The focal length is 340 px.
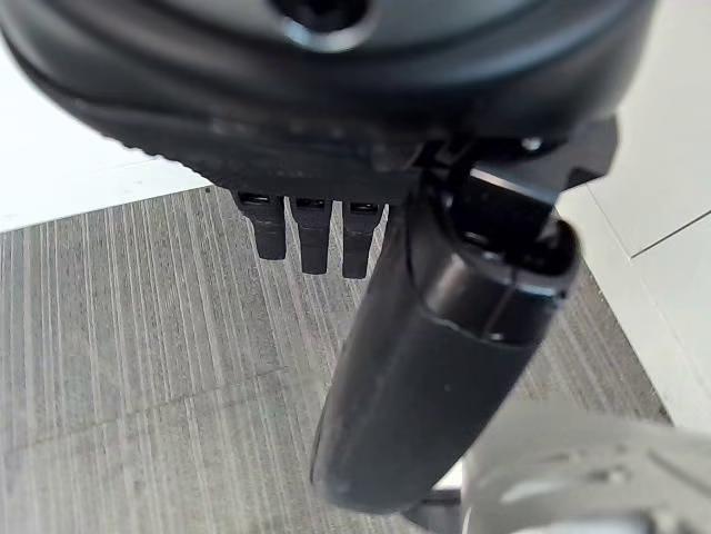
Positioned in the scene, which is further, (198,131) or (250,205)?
(250,205)

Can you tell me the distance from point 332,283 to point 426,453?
615 millimetres

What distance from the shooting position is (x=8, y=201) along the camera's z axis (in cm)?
63.9

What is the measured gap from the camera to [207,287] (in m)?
0.666

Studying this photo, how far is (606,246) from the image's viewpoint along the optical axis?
67.1 centimetres

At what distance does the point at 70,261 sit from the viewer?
67.2cm

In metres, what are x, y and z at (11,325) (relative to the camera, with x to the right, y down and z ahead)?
(-0.685, 0.084, 0.629)

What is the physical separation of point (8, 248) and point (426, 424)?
98.0cm

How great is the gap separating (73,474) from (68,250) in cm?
42.0

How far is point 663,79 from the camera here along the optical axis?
471 mm

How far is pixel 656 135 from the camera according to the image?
1.672 feet

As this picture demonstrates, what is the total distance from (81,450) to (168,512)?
0.188 meters

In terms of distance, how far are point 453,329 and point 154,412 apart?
698 millimetres

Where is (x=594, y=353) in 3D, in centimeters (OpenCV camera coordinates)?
(41.4, 13.4, 62.4)

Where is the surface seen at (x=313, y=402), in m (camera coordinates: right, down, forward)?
(-0.103, 0.217, 0.602)

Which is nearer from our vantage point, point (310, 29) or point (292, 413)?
point (310, 29)

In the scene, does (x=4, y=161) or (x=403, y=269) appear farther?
(x=4, y=161)

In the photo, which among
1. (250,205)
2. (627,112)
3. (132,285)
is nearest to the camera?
(250,205)

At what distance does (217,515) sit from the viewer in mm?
537

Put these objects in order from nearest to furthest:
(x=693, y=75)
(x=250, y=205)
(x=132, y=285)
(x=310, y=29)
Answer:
(x=310, y=29) < (x=250, y=205) < (x=693, y=75) < (x=132, y=285)

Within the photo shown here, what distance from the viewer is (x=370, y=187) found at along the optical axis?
70mm

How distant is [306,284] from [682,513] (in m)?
0.616

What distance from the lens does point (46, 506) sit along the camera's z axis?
1.752 feet
